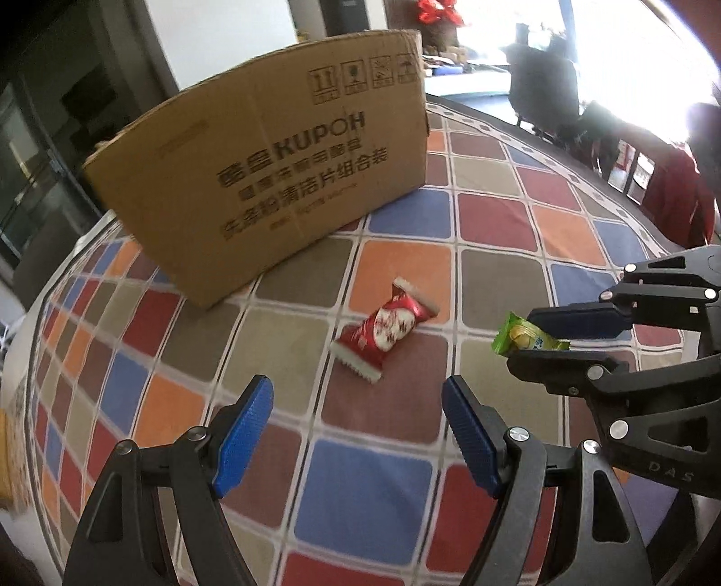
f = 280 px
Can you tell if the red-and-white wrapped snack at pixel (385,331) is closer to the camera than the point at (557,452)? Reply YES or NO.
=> NO
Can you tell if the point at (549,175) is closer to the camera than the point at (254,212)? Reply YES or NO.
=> NO
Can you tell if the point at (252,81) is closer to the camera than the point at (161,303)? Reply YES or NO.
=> YES
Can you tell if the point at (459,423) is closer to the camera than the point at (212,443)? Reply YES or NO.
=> NO
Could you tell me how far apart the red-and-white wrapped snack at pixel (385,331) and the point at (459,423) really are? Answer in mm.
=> 71
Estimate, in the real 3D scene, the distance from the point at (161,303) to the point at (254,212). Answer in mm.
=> 147
